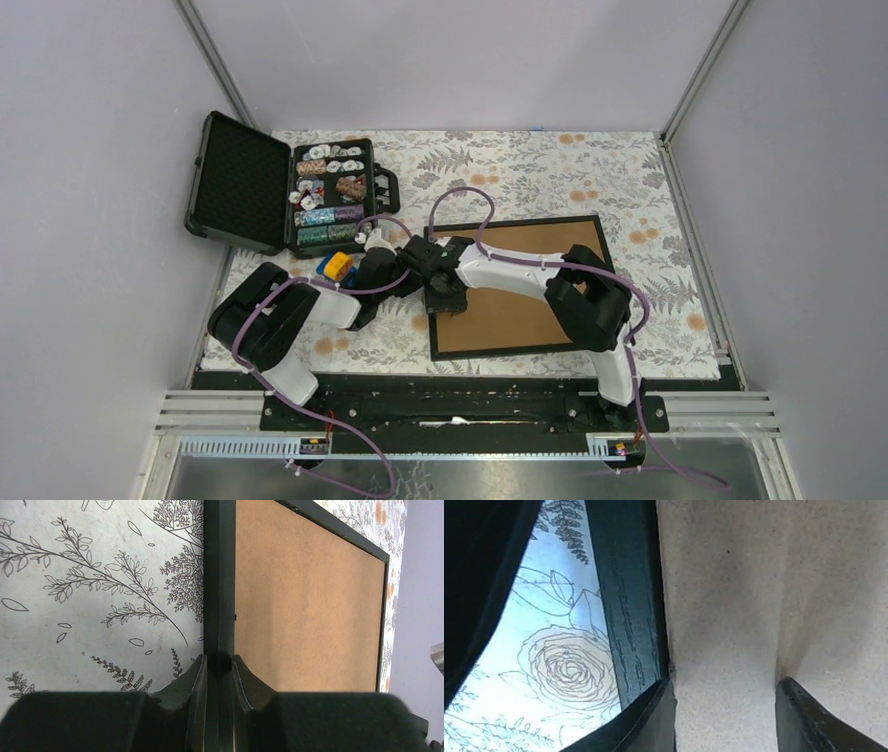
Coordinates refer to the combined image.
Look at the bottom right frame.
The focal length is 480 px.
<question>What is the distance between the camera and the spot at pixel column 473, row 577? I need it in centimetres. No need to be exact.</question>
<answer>8 centimetres.</answer>
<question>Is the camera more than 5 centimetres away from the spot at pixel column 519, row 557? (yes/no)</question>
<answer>yes</answer>
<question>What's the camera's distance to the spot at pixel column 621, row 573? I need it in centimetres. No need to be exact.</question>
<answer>About 13 centimetres from the camera.</answer>
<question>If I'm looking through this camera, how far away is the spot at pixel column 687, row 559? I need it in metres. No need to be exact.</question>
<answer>It's roughly 0.13 metres from the lens.</answer>
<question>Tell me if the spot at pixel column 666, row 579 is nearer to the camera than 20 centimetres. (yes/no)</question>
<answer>yes</answer>
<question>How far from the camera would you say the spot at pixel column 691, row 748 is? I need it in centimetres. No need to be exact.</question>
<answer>Around 17 centimetres.</answer>
